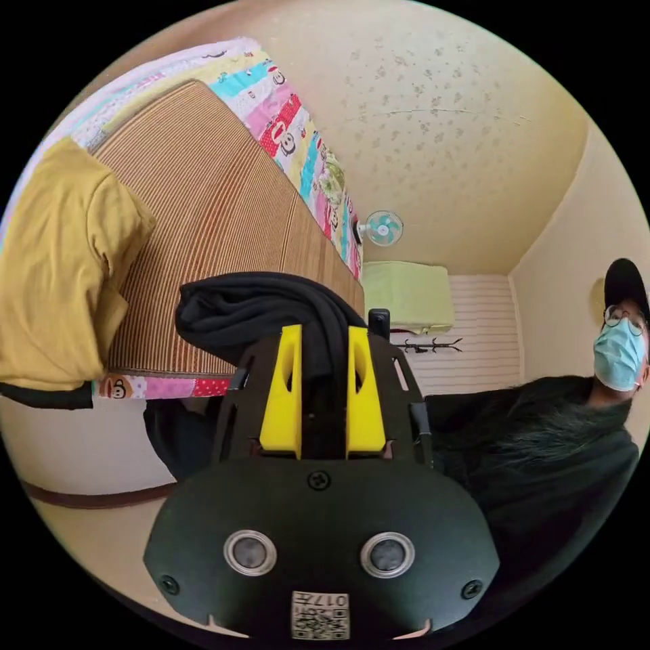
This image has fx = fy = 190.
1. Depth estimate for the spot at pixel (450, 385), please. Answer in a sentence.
In this image, the depth of the spot at pixel (450, 385) is roughly 2369 mm.
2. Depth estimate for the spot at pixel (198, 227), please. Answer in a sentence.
In this image, the depth of the spot at pixel (198, 227) is roughly 336 mm.
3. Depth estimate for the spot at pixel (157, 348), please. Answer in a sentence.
In this image, the depth of the spot at pixel (157, 348) is roughly 285 mm.
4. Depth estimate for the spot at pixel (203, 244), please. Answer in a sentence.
In this image, the depth of the spot at pixel (203, 244) is roughly 358 mm.
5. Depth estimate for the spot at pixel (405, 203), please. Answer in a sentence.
In this image, the depth of the spot at pixel (405, 203) is roughly 1478 mm.
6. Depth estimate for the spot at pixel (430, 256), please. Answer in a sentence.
In this image, the depth of the spot at pixel (430, 256) is roughly 2258 mm.
